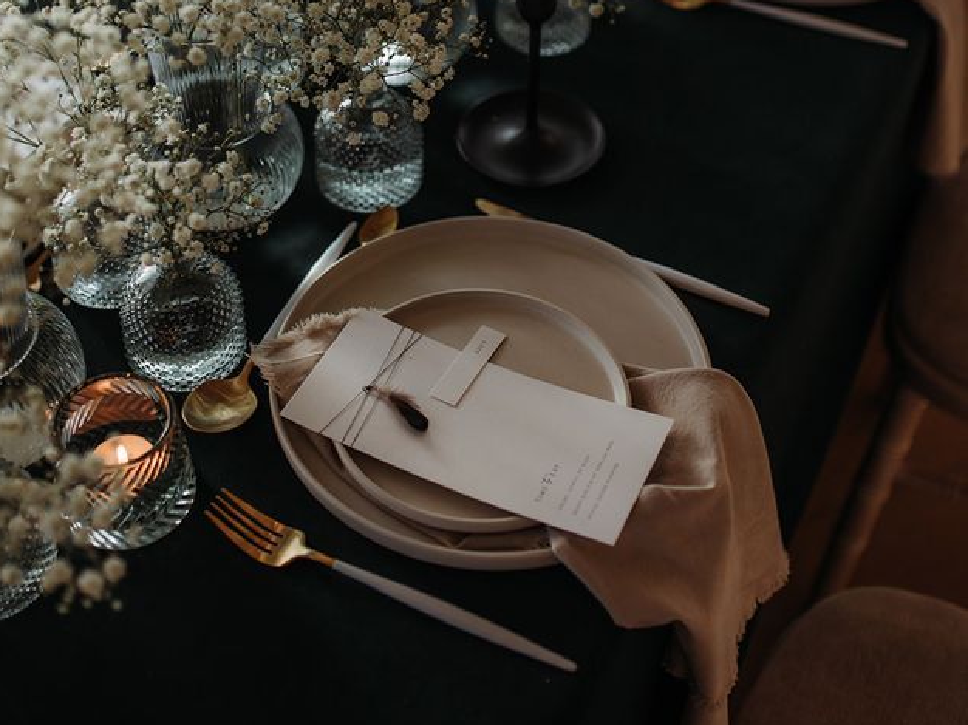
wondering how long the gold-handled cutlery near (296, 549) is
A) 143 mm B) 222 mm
B) 222 mm
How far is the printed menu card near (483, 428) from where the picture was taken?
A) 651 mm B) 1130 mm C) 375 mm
B) 1130 mm
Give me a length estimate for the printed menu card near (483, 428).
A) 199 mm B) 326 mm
A) 199 mm
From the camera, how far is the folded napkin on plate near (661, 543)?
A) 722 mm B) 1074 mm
B) 1074 mm
